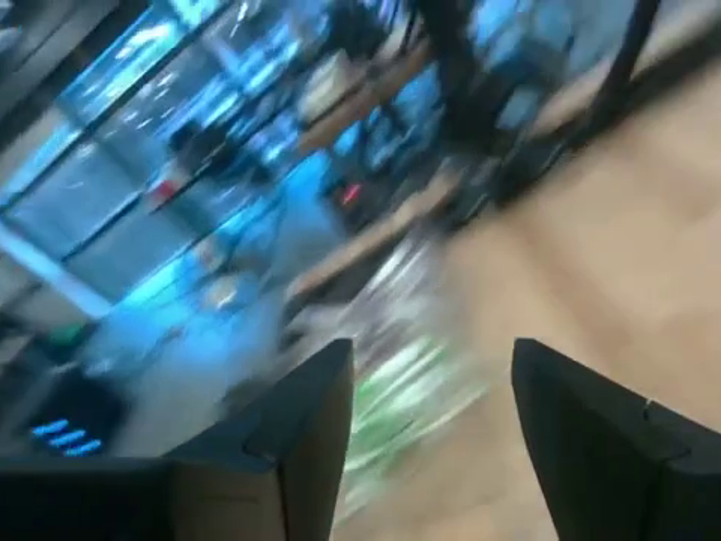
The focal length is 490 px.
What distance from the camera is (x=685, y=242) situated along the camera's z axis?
14.87 inches

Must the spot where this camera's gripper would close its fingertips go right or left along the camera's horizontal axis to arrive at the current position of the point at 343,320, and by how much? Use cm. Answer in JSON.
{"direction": "left", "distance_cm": 3.8}

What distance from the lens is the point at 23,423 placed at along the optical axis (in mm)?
3284

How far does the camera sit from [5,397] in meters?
3.36

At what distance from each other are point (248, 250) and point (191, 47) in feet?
4.96

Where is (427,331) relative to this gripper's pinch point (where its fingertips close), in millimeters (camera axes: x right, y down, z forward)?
(53, 44, 403)

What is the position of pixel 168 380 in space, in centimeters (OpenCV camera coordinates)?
(-136.1, 79.1, 357.0)

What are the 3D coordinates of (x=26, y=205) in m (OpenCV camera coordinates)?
(-2.732, -0.536, 4.176)

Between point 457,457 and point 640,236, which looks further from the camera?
point 640,236

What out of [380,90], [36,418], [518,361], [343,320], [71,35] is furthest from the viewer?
[71,35]

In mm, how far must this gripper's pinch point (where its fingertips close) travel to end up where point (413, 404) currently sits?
312

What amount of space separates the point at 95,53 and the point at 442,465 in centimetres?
420.6

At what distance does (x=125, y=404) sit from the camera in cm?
361.0

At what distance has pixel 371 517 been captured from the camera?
1.289 feet

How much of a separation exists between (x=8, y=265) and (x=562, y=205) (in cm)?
473.8

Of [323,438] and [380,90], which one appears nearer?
[323,438]

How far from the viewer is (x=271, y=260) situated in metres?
3.65

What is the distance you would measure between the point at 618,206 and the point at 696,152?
8.7cm

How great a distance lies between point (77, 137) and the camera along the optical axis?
3.91m

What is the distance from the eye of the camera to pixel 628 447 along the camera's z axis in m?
0.06

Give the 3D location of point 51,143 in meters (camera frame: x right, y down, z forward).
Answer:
(-2.403, -0.992, 3.968)

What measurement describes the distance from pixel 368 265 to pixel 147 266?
13.688 ft

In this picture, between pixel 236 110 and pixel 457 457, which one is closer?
pixel 457 457

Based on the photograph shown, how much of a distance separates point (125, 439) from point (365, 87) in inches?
108.63

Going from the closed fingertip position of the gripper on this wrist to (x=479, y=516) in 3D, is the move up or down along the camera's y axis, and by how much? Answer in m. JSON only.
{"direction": "down", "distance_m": 0.152}

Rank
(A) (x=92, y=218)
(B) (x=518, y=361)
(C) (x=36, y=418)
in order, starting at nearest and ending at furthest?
1. (B) (x=518, y=361)
2. (C) (x=36, y=418)
3. (A) (x=92, y=218)

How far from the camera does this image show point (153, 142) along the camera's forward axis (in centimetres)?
392.3
